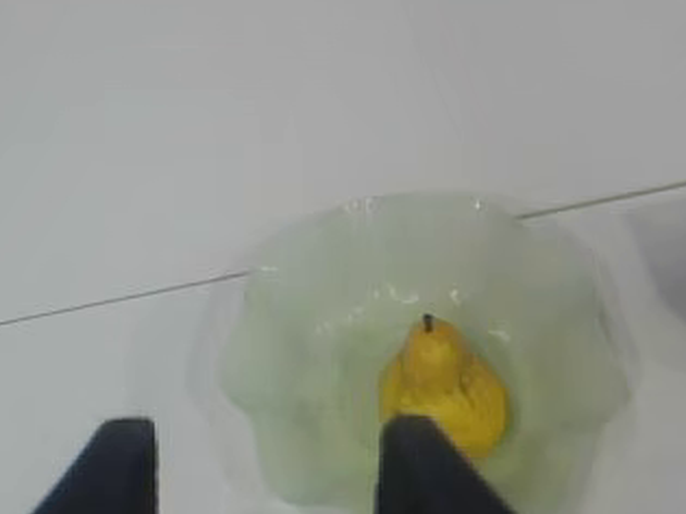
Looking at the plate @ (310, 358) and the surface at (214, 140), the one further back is the surface at (214, 140).
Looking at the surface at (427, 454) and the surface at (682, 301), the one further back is the surface at (682, 301).
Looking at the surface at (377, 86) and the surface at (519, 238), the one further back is the surface at (377, 86).
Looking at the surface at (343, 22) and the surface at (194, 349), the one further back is the surface at (343, 22).
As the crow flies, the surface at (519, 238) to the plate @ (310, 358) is 5.7 inches.
